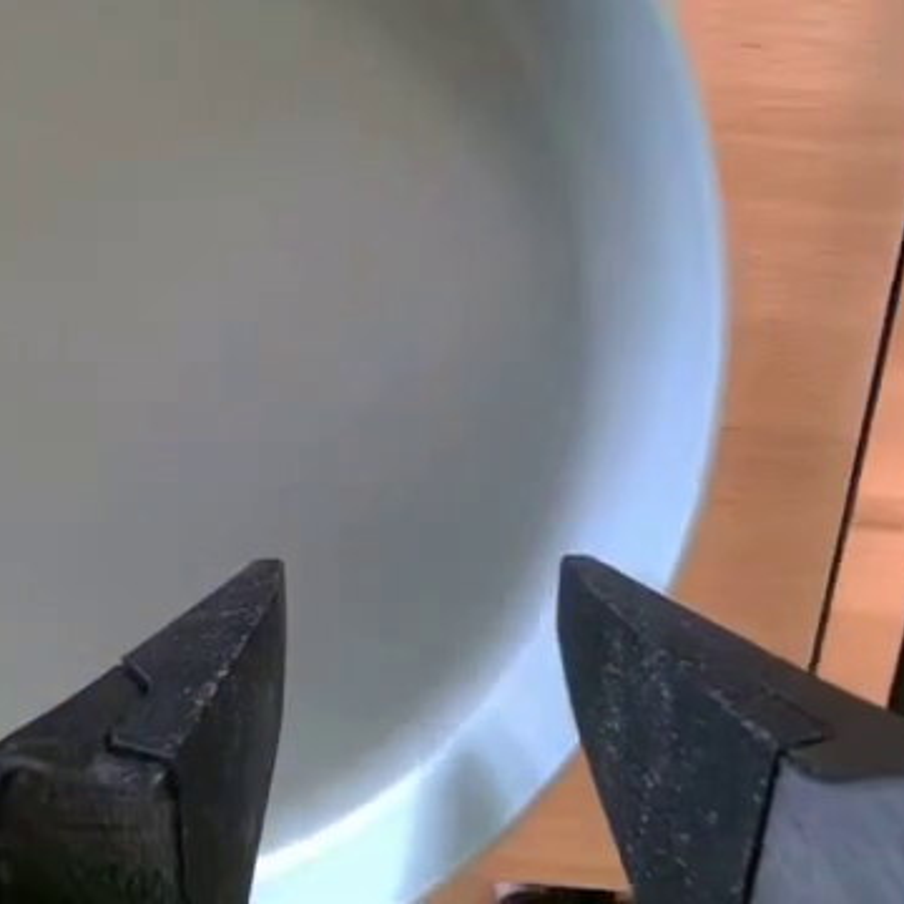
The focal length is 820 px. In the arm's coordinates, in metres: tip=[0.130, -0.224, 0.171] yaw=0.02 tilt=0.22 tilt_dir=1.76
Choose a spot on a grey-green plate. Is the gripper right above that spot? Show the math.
Grey-green plate: at (38, 300)
Where the gripper would land: (422, 528)
Error right in the image ≈ -0.066 m
Error up in the image ≈ 0.039 m
Image right, in the arm's axes = (cos(yaw), sin(yaw)) = (cos(0.02), sin(0.02)) = (1.000, 0.020)
Image up, in the arm's axes = (-sin(yaw), cos(yaw)) = (-0.020, 1.000)
Move = error right × image right + error up × image up = -0.066 × (1.000, 0.020) + 0.039 × (-0.020, 1.000) = (-0.067, 0.038) m
Target = tip + move = (0.130, -0.224) + (-0.067, 0.038) = (0.063, -0.186) m
Distance to move = √((-0.067)² + 0.038²) = 0.077 m
Lined up (within 0.02 m)? 0.077 ≥ 0.02, so no
